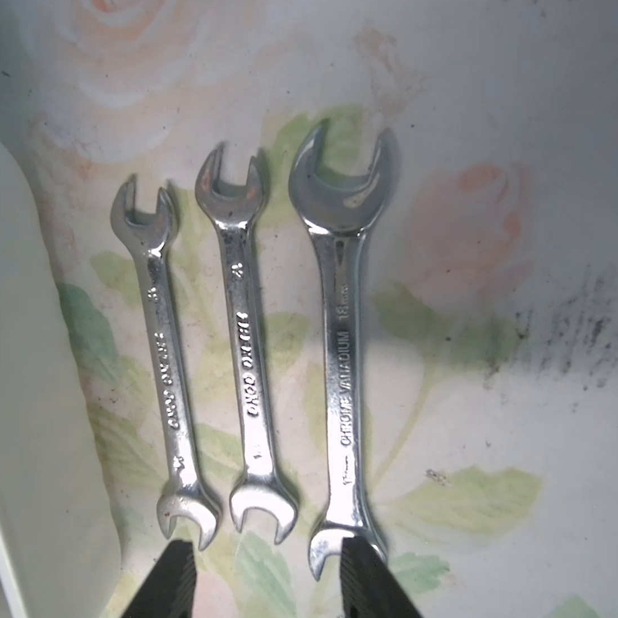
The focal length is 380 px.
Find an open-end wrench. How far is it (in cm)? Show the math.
Pixel: (340, 211)
Edge pixels: (334, 553), (340, 186)
Span in pixels = √((340 − 334)² + (553 − 186)²) = 367 px
Actual span ≈ 14.1 cm
Distance = focal length × actual span ÷ span in pixels = 380 × 14.1 ÷ 367 = 14.6 cm
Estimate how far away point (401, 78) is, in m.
0.13
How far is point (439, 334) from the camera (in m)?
0.14
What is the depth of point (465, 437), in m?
0.14
